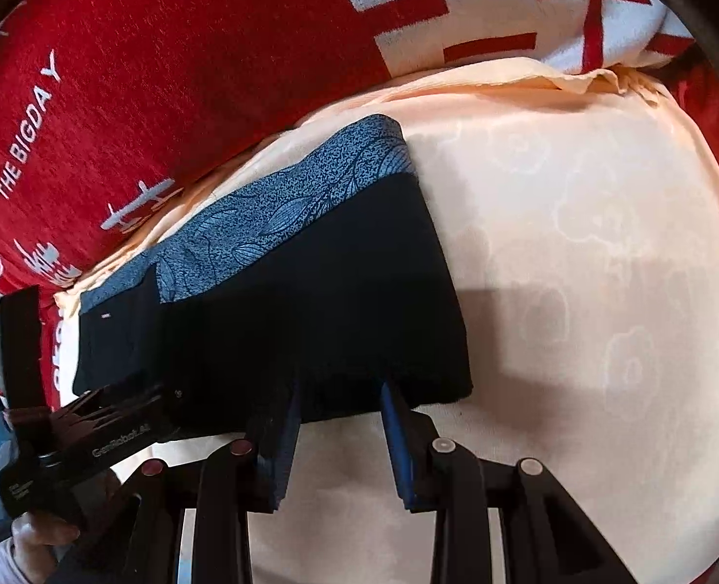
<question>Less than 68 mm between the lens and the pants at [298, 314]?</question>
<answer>no</answer>
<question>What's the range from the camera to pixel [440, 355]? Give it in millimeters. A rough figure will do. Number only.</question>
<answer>138</answer>
